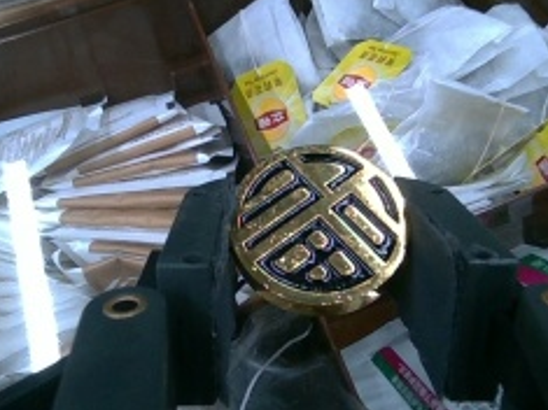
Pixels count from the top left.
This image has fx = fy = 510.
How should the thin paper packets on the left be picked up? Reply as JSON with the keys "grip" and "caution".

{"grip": "pinch one packet lightly by its edge", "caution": "avoid squeezing hard or pulling sharply, as the paper may tear"}

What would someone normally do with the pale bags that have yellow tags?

They are steeped in hot water to make a cup of tea.

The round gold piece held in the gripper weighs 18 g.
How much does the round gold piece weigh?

18 g

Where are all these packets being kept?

They are sorted into the compartments of a dark brown box or tray.

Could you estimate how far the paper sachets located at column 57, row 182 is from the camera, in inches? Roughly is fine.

7 in

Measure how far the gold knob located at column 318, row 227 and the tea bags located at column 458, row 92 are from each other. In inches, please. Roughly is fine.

4 in

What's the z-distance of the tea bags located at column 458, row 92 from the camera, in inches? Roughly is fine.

6 in

